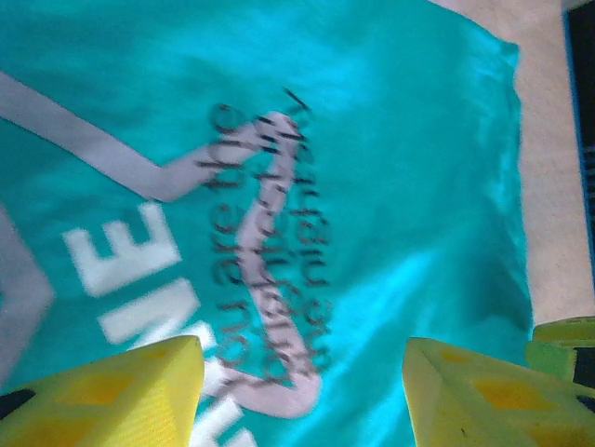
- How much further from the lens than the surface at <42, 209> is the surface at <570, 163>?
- The surface at <570, 163> sits 38.6 centimeters further back.
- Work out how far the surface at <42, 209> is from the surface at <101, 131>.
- roughly 3.3 centimeters
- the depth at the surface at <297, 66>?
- Maybe 18.3 centimeters.
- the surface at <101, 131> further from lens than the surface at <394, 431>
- No.
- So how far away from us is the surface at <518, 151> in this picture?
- Depth: 36.5 centimeters.
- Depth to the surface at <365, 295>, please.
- Looks like 19.7 centimeters.
